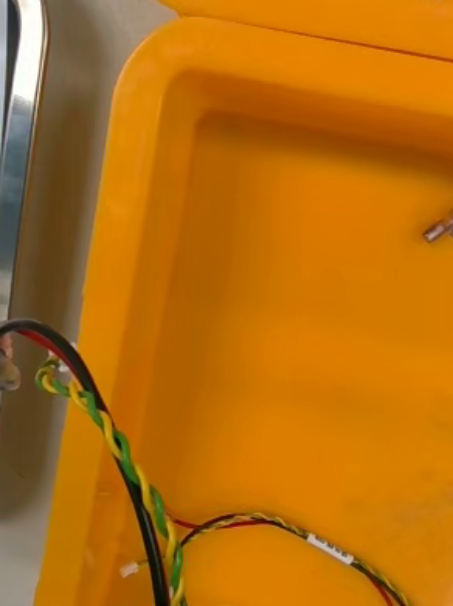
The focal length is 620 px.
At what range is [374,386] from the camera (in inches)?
10.67

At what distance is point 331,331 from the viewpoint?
0.268m

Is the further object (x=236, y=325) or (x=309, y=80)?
(x=236, y=325)

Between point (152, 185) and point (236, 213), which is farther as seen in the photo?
point (236, 213)

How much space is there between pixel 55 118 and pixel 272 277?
4.57 inches

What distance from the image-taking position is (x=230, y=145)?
0.258 meters

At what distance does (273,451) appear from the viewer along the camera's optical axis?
28.0 cm

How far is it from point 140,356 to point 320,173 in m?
0.107

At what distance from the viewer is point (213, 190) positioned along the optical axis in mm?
262

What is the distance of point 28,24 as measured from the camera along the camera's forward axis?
0.225m

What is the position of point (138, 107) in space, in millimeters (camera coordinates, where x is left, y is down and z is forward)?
(28, -61, 193)

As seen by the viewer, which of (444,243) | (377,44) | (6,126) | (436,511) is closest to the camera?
(377,44)

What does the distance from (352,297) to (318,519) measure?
0.344ft

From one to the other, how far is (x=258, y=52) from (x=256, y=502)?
0.636 feet

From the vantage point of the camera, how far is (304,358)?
27.1 cm

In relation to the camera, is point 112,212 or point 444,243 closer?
point 112,212

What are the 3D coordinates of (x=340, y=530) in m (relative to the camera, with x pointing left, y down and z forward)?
(-0.053, 0.105, 0.284)

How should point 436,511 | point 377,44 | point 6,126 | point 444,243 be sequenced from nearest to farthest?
point 377,44, point 6,126, point 444,243, point 436,511

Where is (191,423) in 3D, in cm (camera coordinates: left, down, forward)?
(1.6, 5.5, 28.0)

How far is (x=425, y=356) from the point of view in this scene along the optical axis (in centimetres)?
26.7

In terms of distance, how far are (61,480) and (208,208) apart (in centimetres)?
12.6

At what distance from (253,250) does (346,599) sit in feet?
0.563

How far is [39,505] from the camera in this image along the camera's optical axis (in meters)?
0.297
